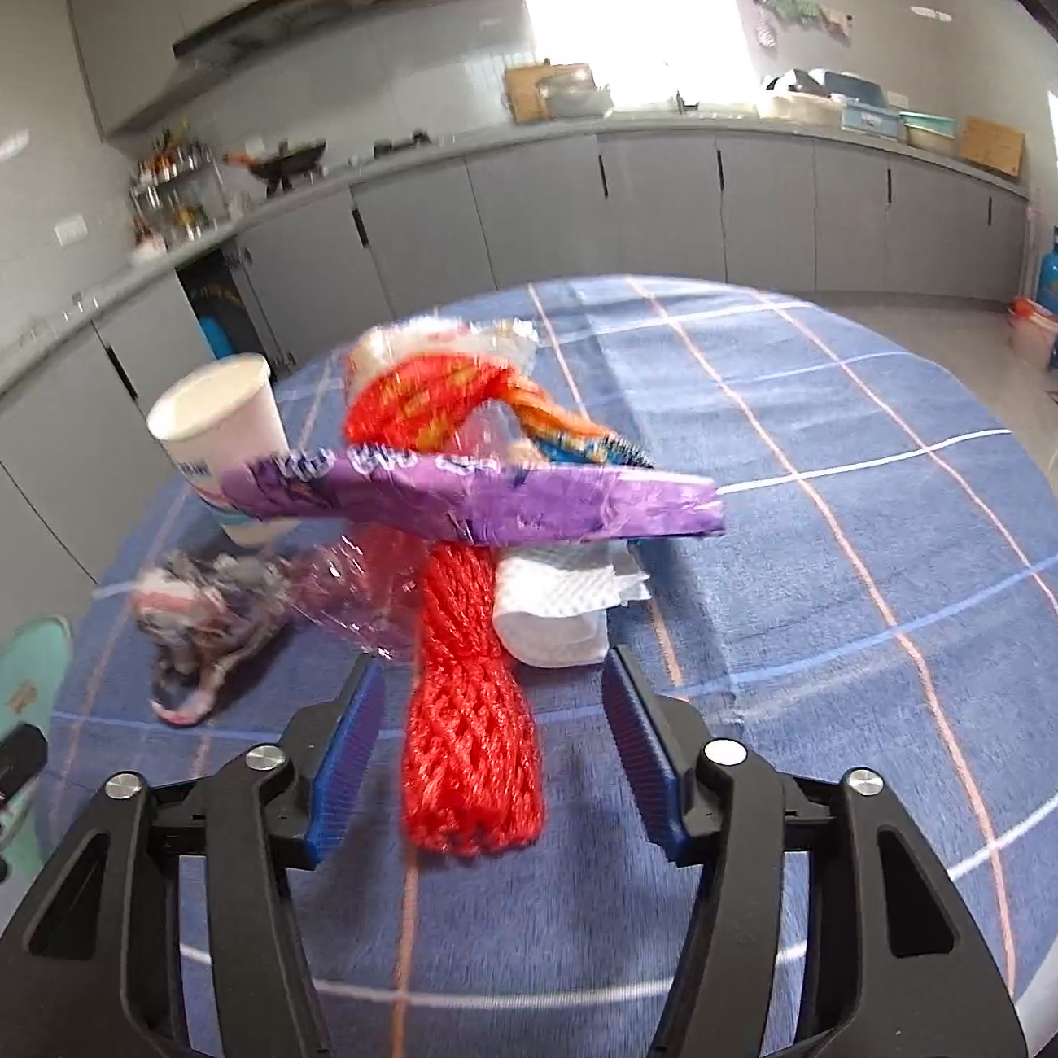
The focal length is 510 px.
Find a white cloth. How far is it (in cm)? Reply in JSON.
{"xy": [554, 596], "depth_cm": 15.6}
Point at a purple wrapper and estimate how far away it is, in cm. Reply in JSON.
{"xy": [436, 497], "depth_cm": 17.0}
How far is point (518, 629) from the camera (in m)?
0.16
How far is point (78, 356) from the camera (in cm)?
73.9
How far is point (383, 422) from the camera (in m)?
0.20
